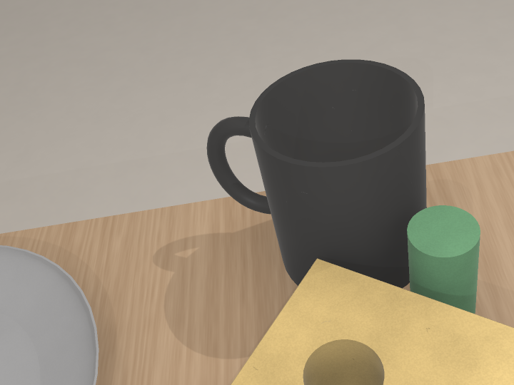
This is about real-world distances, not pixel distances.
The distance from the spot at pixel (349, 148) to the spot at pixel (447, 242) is 99 millimeters.
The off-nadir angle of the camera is 48 deg.
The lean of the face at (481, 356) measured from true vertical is 90 deg.
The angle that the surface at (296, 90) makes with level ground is 90 deg.
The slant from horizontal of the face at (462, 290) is 90 deg.
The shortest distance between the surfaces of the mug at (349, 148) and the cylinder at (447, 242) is 6 millimeters.
